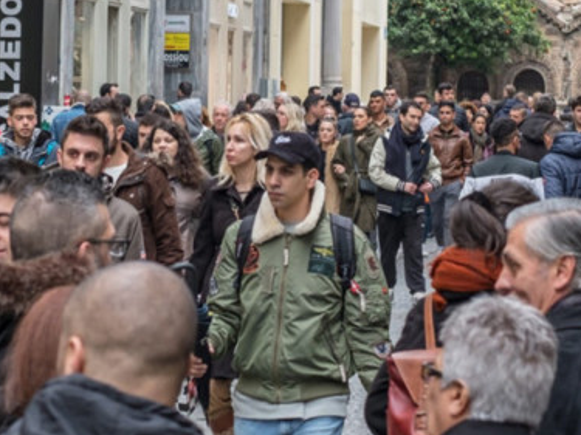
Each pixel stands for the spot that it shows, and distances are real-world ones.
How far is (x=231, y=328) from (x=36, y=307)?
337 cm

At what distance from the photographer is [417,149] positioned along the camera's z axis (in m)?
17.5

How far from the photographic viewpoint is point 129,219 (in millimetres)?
7992

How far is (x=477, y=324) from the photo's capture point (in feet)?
13.1

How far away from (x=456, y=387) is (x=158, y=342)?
0.86 meters

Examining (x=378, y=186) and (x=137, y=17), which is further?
(x=137, y=17)

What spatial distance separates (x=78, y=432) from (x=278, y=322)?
3.91 metres

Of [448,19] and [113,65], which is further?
[448,19]

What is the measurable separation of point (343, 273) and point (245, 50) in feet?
102

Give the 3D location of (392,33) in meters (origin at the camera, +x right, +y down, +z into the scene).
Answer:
(4.26, -7.68, 79.22)

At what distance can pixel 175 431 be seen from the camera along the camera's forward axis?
3202 mm

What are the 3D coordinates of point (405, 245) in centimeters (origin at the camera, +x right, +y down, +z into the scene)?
(105, 26, 1744)

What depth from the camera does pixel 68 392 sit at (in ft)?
10.4

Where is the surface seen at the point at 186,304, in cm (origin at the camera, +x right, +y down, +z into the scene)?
(-19, 16, 344)

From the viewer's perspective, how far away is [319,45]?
45260 millimetres

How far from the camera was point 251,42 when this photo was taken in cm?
3834

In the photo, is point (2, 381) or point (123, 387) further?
point (2, 381)

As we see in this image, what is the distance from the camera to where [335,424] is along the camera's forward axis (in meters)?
7.09

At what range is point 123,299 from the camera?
3.36m

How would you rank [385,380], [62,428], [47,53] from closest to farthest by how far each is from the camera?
1. [62,428]
2. [385,380]
3. [47,53]

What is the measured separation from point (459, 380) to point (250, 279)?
10.6 ft

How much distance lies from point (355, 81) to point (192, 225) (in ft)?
125

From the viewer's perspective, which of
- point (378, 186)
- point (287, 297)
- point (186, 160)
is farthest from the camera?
point (378, 186)
